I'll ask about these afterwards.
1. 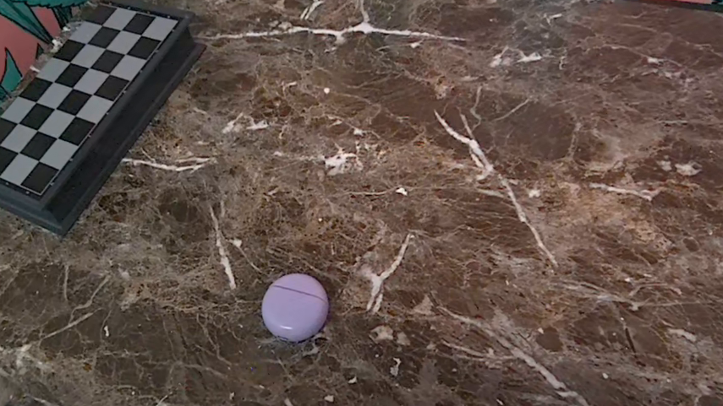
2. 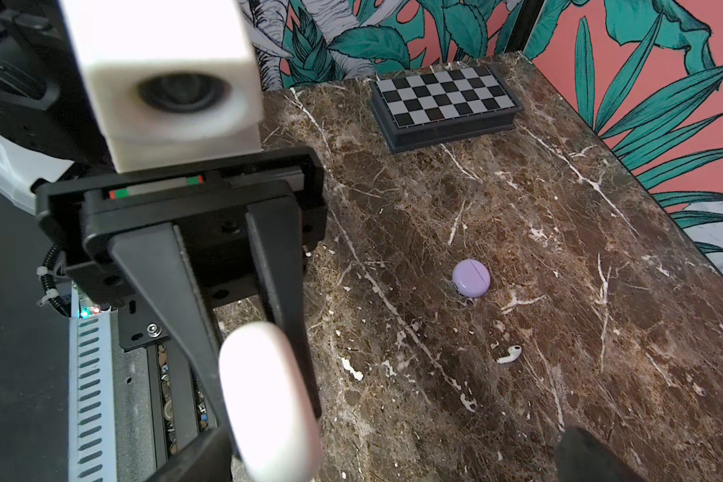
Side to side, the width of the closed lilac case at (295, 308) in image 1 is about 5.0 centimeters.
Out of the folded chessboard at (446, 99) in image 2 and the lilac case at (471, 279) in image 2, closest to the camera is the lilac case.
